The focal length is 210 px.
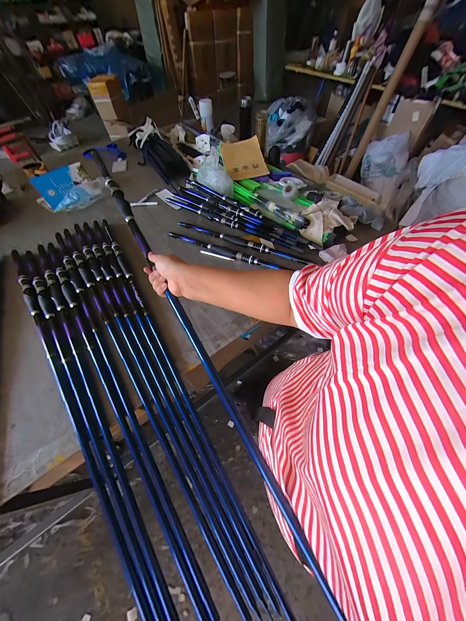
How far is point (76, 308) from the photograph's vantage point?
2.005 feet

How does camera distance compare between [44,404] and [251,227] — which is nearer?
[44,404]

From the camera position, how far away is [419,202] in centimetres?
178.8

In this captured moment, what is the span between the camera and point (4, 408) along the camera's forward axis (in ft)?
1.596

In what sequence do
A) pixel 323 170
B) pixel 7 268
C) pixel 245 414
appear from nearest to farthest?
1. pixel 7 268
2. pixel 245 414
3. pixel 323 170

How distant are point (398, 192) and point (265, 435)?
2674mm

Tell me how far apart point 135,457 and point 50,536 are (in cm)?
106.6

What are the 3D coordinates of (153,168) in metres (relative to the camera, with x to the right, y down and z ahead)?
(-0.400, -0.710, 1.047)

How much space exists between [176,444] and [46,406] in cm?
32.7

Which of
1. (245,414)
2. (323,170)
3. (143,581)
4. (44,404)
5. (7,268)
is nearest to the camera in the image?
(143,581)

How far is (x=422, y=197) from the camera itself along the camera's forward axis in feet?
5.801

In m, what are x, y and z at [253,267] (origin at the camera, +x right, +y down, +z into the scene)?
(0.070, -0.143, 0.700)

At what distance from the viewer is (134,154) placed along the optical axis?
1.159 metres

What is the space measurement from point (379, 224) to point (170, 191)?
876mm

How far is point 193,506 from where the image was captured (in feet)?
1.278

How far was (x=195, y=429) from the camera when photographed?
46.3cm

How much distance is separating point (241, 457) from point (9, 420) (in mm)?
963

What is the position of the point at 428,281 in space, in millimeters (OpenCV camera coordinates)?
(149, -22, 159)

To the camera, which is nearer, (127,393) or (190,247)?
(127,393)

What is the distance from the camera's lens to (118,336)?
56.9cm

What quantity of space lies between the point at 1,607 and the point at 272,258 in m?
1.738

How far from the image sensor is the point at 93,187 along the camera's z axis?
90.4cm

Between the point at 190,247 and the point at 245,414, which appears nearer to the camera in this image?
the point at 190,247
